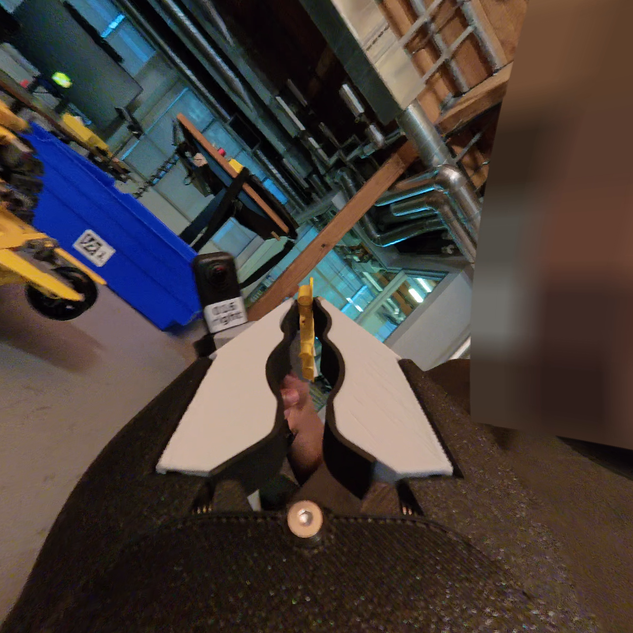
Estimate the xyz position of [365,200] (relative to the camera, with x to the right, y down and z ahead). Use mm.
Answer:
(481, -1129, 3022)

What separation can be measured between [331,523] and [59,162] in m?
0.502

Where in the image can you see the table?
(32, 417)

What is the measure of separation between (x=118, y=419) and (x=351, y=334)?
20.8cm

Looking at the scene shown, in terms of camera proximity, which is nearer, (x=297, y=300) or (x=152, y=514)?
(x=152, y=514)

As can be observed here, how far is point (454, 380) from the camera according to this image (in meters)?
0.344

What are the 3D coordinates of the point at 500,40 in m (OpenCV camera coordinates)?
(1.433, -2.138, 2.472)

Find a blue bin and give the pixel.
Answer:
(116, 237)

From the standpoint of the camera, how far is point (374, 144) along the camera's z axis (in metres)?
2.972

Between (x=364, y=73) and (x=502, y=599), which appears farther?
(x=364, y=73)

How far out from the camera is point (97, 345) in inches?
10.79

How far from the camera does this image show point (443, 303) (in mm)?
3206

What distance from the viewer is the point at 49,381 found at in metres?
0.198

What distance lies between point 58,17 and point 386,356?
21.869ft

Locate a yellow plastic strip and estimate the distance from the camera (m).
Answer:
(305, 337), 0.144 m

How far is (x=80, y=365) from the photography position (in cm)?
23.4

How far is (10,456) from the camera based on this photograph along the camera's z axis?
142 millimetres

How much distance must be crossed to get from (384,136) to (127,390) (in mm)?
3447

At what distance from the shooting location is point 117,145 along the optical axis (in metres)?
4.912

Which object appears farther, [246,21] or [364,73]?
[246,21]
